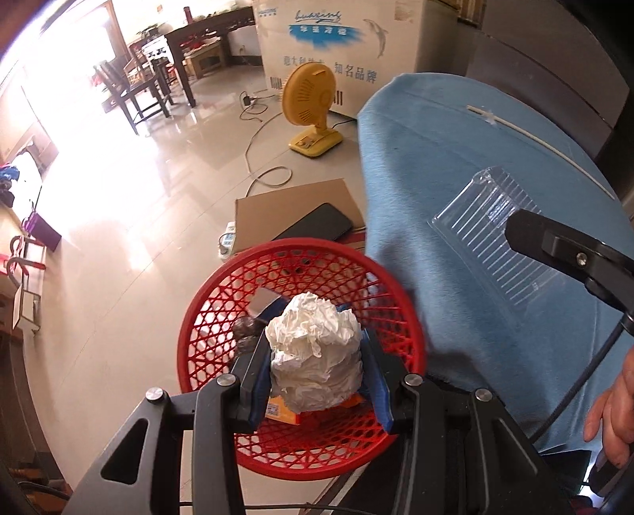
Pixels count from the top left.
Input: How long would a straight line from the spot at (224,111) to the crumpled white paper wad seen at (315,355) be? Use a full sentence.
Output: The distance from the spot at (224,111) to the crumpled white paper wad seen at (315,355) is 1924 mm.
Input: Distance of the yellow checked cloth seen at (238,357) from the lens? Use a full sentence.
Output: I can't find the yellow checked cloth in this picture.
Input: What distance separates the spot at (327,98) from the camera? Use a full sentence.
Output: As far as I can tell, the spot at (327,98) is 921 mm from the camera.
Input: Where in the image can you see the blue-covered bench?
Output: (456,166)
